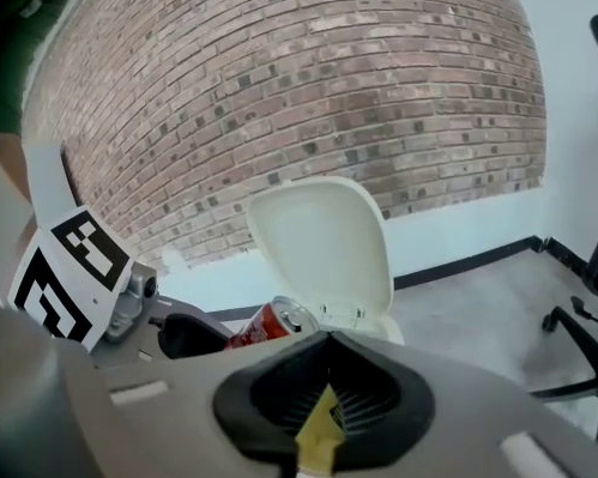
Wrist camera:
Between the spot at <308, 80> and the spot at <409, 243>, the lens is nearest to the spot at <308, 80>.
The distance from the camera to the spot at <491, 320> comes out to 42.4 centimetres.
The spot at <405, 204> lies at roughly 60.1 centimetres from the camera.
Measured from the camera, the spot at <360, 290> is 25.1 centimetres away.
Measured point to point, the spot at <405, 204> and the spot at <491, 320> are 59.4 centimetres apart.
